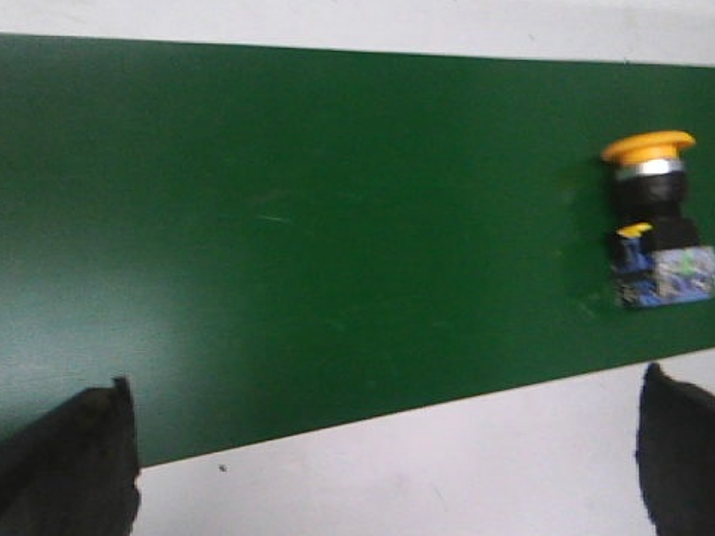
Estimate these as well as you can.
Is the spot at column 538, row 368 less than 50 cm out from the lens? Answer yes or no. Yes
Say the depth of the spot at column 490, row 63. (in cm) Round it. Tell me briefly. Its depth is about 33 cm.
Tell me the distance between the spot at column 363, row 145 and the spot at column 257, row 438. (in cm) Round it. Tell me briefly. About 12 cm, straight-line.
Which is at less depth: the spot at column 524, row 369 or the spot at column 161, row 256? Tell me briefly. The spot at column 161, row 256, I think.
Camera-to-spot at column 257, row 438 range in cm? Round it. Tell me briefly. The spot at column 257, row 438 sits about 26 cm away.
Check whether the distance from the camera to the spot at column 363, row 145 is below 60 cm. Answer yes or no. Yes
